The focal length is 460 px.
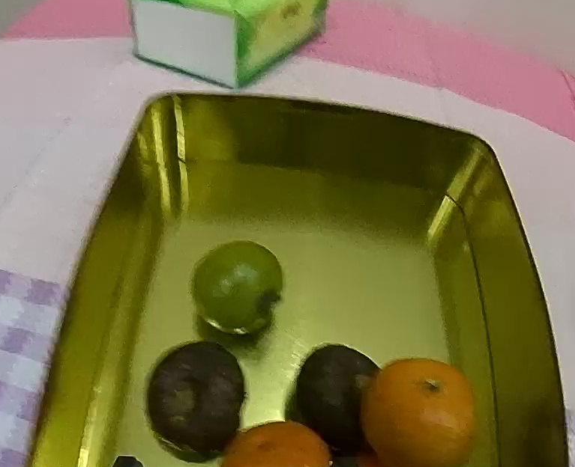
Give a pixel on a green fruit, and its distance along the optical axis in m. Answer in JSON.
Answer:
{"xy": [238, 285], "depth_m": 0.171}

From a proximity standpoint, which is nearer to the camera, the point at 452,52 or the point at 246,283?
the point at 246,283

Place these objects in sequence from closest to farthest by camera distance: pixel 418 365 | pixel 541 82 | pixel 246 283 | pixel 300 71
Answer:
pixel 418 365
pixel 246 283
pixel 300 71
pixel 541 82

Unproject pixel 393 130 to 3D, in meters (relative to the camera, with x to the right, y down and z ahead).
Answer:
(0.054, -0.054, 0.229)

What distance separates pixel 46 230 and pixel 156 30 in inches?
6.76

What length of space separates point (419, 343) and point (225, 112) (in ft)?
0.469

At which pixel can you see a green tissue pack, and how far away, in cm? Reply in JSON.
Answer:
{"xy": [233, 18], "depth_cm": 27.0}

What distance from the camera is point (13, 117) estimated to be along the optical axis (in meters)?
0.281

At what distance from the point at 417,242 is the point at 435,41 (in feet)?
0.902

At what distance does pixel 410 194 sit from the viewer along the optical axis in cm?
25.5

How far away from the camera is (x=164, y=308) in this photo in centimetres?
19.2

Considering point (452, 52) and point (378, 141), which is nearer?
point (378, 141)

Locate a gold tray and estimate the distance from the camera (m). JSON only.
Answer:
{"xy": [525, 321], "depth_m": 0.172}

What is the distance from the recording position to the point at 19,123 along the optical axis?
275 millimetres

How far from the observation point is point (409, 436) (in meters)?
0.126

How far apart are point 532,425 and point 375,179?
0.502 ft

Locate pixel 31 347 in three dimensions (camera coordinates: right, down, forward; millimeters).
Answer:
(-110, 45, 173)

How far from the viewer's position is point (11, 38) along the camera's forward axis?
0.367 m

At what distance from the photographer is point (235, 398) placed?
14.6cm

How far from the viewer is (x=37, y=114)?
281mm
